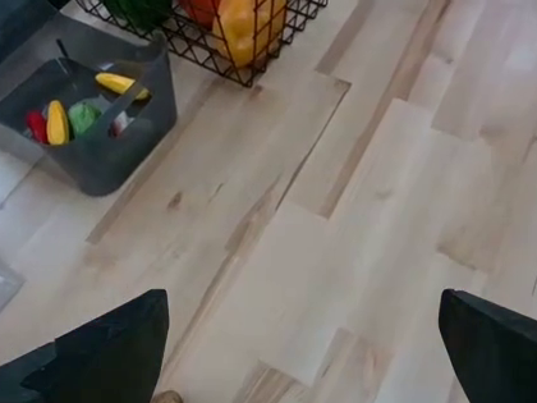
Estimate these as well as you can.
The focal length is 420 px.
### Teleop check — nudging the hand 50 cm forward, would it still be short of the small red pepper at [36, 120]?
No.

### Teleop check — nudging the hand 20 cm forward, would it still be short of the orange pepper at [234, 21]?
Yes.

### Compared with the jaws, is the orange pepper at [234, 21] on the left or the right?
left

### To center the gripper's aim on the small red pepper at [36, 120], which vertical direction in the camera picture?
up

